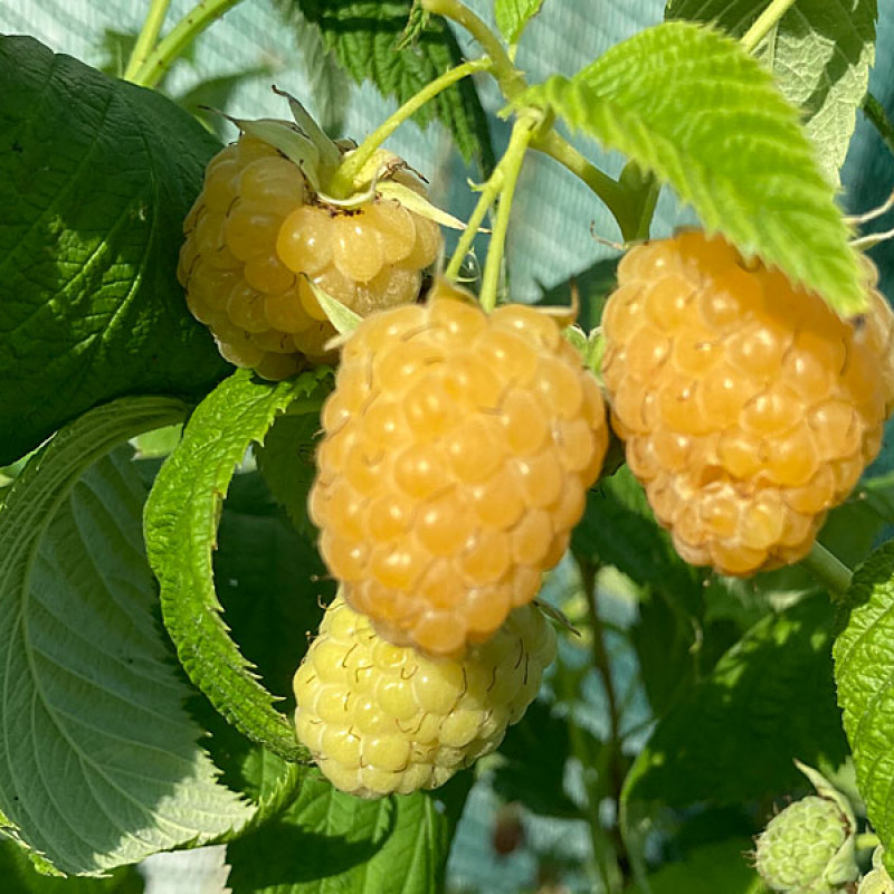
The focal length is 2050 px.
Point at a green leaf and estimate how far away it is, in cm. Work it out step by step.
Location: (196, 545)
Opposite edges: (216, 391), (232, 723)
Size in pixels = √((232 − 216)² + (723 − 391)²) = 332 px
Physical size ≈ 2.7 cm
Distance from the camera = focal length × physical size ÷ size in pixels = 2050 × 2.7 ÷ 332 = 16.7 cm
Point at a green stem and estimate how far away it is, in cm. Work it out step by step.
Location: (505, 207)
Opposite edges: (485, 310), (525, 115)
Size in pixels = √((525 − 485)² + (310 − 115)²) = 199 px
Physical size ≈ 1.4 cm
Distance from the camera = focal length × physical size ÷ size in pixels = 2050 × 1.4 ÷ 199 = 14.4 cm
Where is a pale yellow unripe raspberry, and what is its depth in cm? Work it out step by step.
Location: (289, 254)
Opposite edges: (180, 254), (428, 265)
Size in pixels = √((428 − 180)² + (265 − 254)²) = 248 px
Physical size ≈ 2.0 cm
Distance from the camera = focal length × physical size ÷ size in pixels = 2050 × 2.0 ÷ 248 = 16.5 cm
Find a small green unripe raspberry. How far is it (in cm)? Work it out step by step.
Location: (412, 701)
Opposite edges: (296, 725), (549, 663)
Size in pixels = √((549 − 296)² + (725 − 663)²) = 260 px
Physical size ≈ 2.1 cm
Distance from the camera = focal length × physical size ÷ size in pixels = 2050 × 2.1 ÷ 260 = 16.6 cm
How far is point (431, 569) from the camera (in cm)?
13.2
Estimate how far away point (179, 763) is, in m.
0.195
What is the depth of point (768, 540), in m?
0.137
